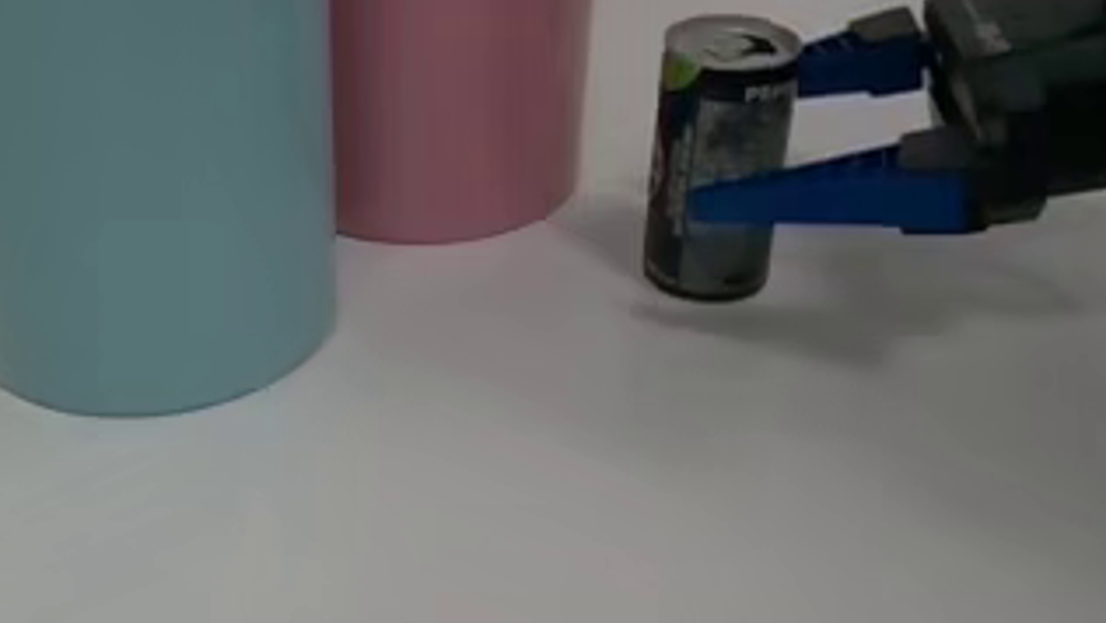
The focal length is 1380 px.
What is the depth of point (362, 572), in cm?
42.6
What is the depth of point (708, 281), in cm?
55.3
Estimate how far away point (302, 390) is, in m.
0.51
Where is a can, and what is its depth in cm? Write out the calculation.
Location: (719, 99)
Opposite edges: (702, 299), (737, 14)
Apparent span = √((737 - 702)² + (299 - 14)²) = 287 px
Actual span ≈ 11.0 cm
Distance = focal length × actual span / apparent span = 1380 × 11.0 / 287 = 52.9 cm
